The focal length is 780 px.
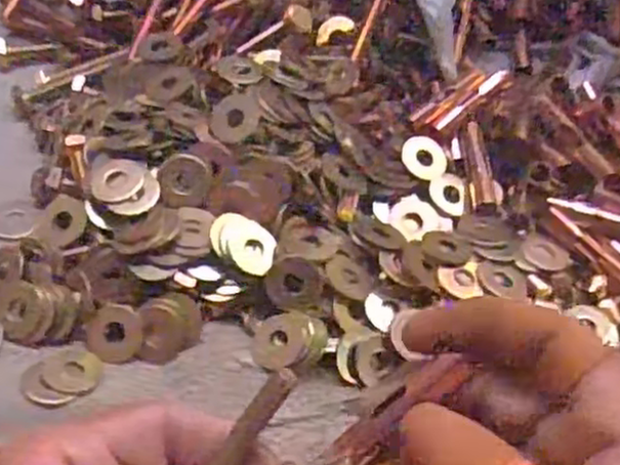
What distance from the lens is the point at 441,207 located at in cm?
33.2

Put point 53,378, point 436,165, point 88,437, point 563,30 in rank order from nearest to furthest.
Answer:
point 88,437 → point 53,378 → point 436,165 → point 563,30

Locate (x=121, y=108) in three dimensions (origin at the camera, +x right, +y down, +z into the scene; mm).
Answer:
(-82, -54, 336)

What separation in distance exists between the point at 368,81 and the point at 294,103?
44 mm

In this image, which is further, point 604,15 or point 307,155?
point 604,15

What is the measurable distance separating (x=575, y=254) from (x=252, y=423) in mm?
172

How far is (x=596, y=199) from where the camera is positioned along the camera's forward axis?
1.102 feet

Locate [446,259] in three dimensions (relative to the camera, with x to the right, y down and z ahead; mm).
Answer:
(55, 11, 311)

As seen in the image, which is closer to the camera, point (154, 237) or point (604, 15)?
point (154, 237)

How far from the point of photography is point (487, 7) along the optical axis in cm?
41.2

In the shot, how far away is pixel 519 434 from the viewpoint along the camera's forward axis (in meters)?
0.22

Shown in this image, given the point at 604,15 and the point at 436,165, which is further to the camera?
the point at 604,15

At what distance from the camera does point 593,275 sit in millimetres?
322

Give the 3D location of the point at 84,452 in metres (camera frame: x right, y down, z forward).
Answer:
(-0.060, 0.059, 0.207)

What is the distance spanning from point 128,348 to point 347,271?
89mm

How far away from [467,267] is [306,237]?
0.215 feet

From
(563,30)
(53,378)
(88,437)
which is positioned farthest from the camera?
(563,30)

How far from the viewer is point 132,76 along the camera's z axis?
1.155ft

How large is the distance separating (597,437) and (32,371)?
0.19m

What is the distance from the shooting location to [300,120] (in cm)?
32.9

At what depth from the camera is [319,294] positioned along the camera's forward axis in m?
0.30

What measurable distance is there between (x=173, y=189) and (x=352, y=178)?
0.243 ft

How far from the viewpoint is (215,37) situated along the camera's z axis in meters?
0.36
